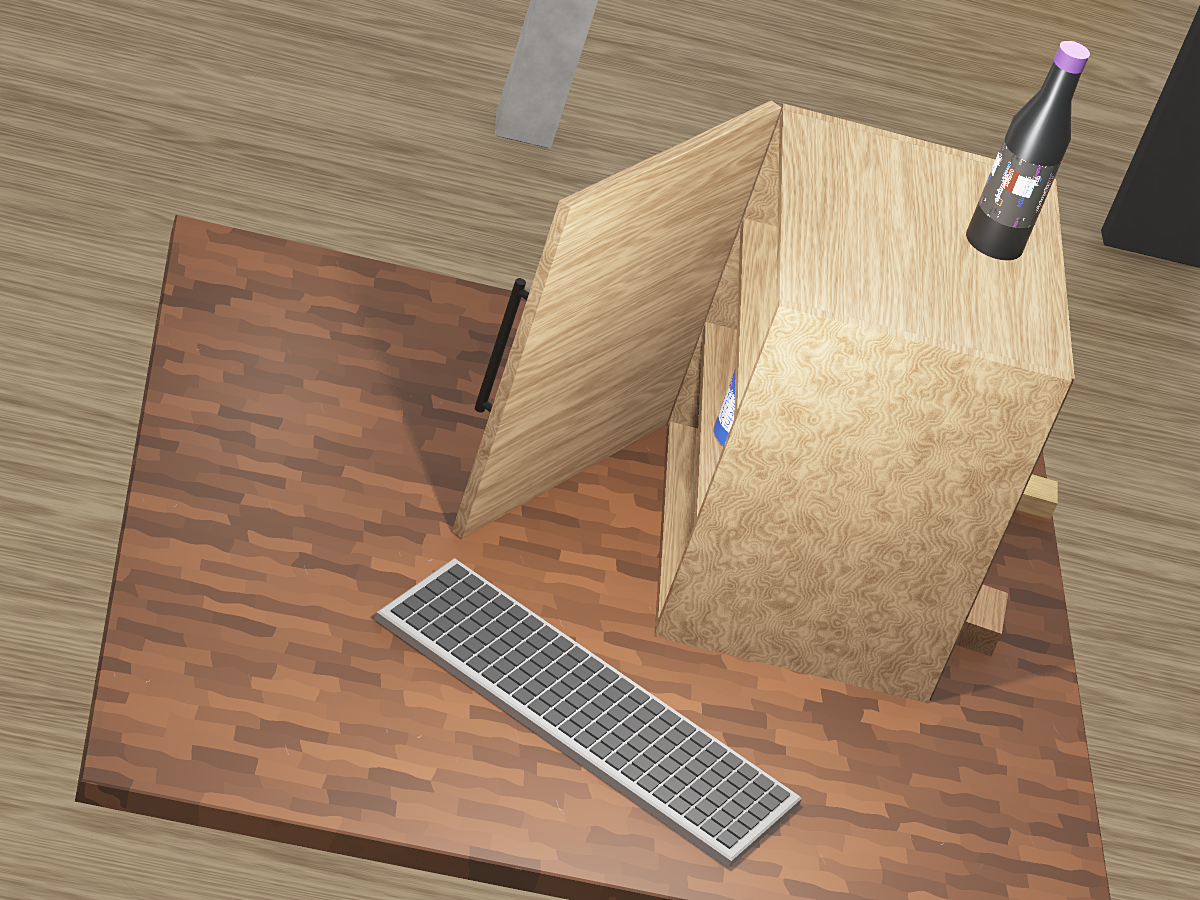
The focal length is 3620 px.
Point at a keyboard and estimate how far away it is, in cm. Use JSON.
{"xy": [590, 711], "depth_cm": 351.2}
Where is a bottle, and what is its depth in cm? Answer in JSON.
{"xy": [1028, 161], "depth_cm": 349.8}
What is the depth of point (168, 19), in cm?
592.2
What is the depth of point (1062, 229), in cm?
617.3
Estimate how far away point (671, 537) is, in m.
3.766
